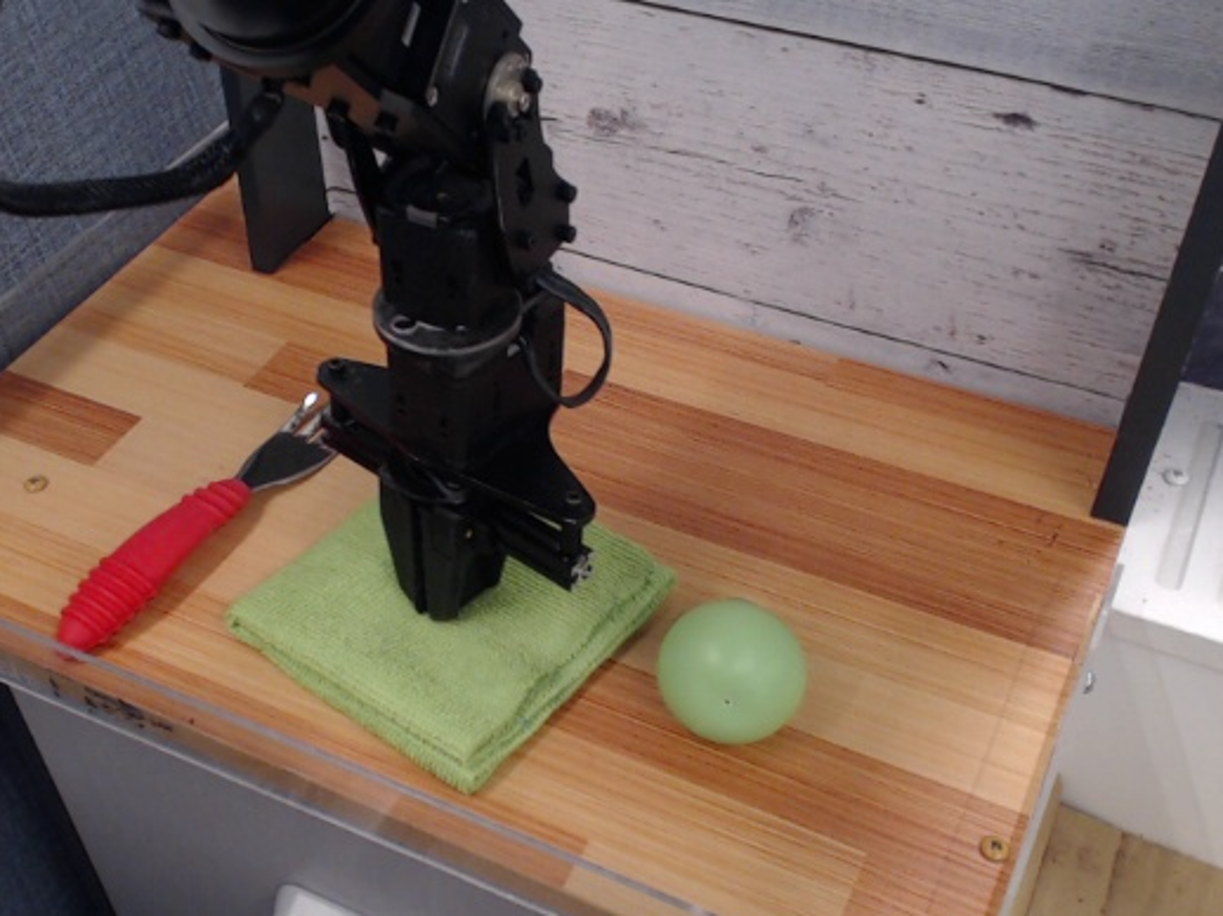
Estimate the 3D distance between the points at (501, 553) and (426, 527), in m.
0.025
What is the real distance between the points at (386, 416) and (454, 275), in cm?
7.0
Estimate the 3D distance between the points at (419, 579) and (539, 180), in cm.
14.5
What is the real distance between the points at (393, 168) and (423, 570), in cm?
13.3
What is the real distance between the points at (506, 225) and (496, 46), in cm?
4.5
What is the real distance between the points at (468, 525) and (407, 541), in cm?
3.4
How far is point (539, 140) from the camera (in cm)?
34.8
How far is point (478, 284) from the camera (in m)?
0.363
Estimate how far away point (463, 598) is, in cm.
43.5
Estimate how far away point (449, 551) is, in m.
0.421
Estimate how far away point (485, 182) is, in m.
0.363
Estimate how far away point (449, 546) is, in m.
0.420
